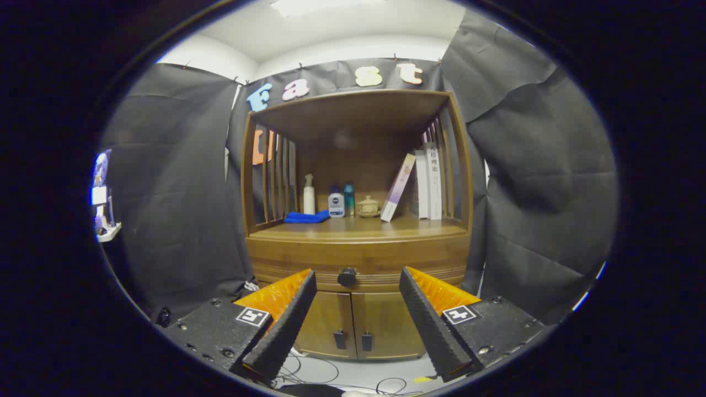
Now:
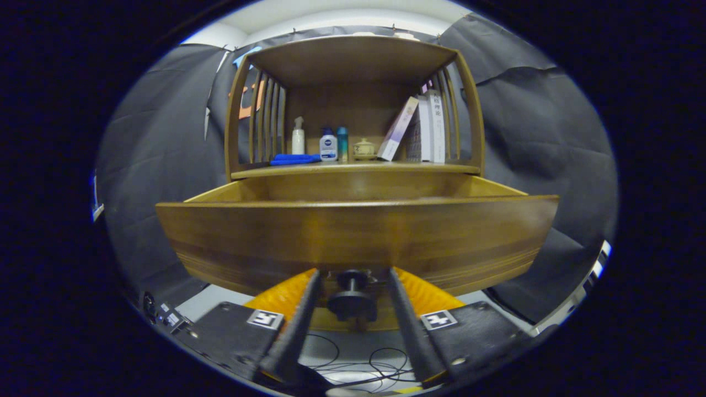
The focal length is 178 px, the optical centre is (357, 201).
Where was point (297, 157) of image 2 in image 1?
[308, 217]
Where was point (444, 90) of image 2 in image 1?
[440, 140]
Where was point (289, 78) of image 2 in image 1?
[296, 133]
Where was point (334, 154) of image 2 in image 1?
[341, 211]
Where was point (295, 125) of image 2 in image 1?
[306, 182]
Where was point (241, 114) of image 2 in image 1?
[255, 161]
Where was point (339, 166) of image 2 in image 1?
[334, 239]
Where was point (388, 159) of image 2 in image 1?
[387, 220]
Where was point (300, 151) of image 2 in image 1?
[311, 208]
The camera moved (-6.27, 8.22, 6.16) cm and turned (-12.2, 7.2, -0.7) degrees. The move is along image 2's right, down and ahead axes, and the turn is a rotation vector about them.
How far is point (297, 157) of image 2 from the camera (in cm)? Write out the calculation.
In image 1: (308, 217)
Lens distortion: too large to triangulate
Depth ~ 49.4 cm
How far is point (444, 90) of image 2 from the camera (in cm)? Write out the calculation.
In image 1: (440, 140)
Lens distortion: too large to triangulate
Depth ~ 37.2 cm
